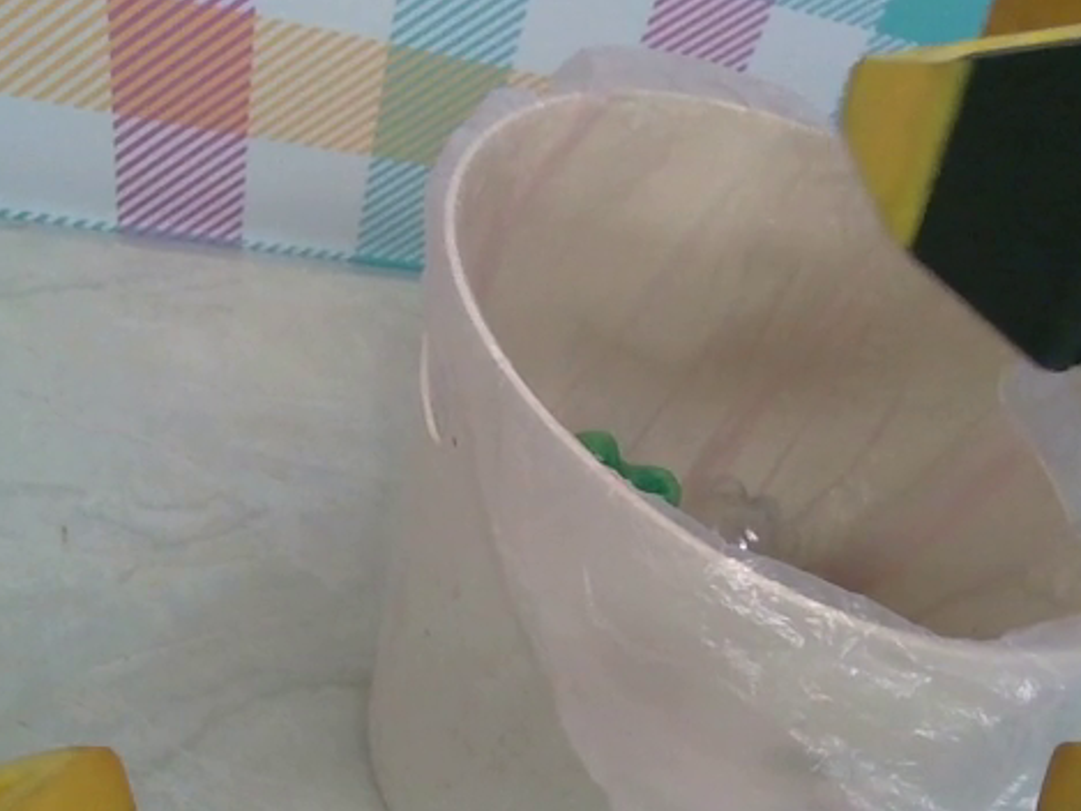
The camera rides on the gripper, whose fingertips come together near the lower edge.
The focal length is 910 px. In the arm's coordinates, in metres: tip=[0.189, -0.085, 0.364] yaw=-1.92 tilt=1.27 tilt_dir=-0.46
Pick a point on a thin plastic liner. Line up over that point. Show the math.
Thin plastic liner: at (782, 729)
Going straight down, the gripper lands: below the image
Error right in the image ≈ 0.071 m
Error up in the image ≈ 0.058 m
Image right, in the arm's axes = (cos(yaw), sin(yaw)) = (cos(-1.92), sin(-1.92)) = (-0.342, -0.940)
Image up, in the arm's axes = (-sin(yaw), cos(yaw)) = (0.940, -0.342)
Move = error right · image right + error up · image up = 0.071 · (-0.342, -0.940) + 0.058 · (0.940, -0.342) = (0.030, -0.087) m
Goal = tip + move = (0.189, -0.085) + (0.030, -0.087) = (0.219, -0.172) m
Distance to move = √(0.030² + (-0.087)²) = 0.092 m
Lined up before the move (within 0.02 m)? 0.092 ≥ 0.02, so no
